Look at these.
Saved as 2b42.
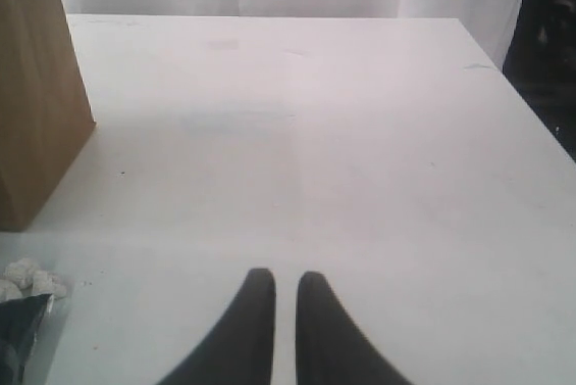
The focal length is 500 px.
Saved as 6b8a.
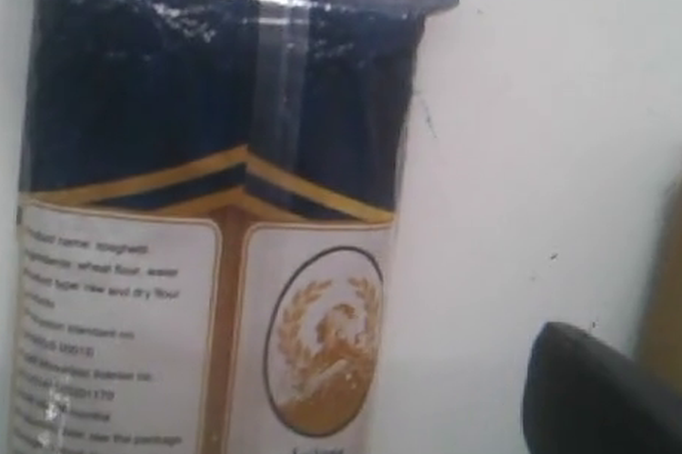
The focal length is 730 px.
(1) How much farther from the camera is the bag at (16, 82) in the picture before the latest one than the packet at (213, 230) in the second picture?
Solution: 0.197 m.
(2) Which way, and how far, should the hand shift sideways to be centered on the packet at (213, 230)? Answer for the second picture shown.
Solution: Left: 0.005 m.
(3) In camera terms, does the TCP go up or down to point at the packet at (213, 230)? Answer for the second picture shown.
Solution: Up.
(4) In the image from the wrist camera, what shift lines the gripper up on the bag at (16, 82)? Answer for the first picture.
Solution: Left: 0.178 m / up: 0.010 m.
